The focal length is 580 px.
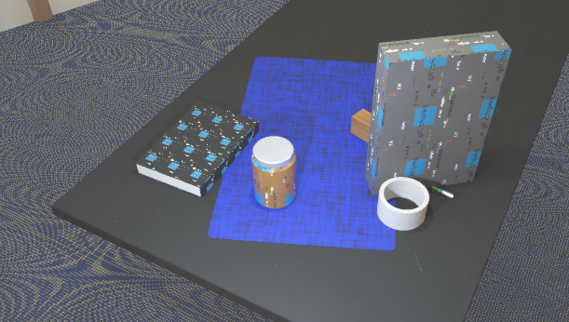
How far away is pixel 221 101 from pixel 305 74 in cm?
22.1

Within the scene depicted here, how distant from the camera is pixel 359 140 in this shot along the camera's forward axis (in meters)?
1.234

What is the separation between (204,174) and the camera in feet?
3.704

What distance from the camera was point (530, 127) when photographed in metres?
1.258

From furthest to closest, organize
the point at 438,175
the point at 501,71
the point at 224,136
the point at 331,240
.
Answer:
1. the point at 224,136
2. the point at 438,175
3. the point at 331,240
4. the point at 501,71

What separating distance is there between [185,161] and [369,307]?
1.522ft

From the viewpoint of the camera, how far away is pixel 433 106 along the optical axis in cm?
98.4

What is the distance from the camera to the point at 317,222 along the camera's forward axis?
107.1 cm

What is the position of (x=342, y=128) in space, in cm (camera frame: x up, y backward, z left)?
(7.0, -126.4, -12.6)

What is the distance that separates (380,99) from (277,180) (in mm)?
231

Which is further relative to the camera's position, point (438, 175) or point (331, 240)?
point (438, 175)

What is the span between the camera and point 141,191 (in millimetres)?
1141

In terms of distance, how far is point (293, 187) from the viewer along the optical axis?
108.5 cm

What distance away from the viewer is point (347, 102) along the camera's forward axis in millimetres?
1330

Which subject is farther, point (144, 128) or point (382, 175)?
point (144, 128)

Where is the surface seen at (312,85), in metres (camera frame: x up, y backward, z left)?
(0.180, -1.381, -0.067)

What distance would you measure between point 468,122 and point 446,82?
0.113 m
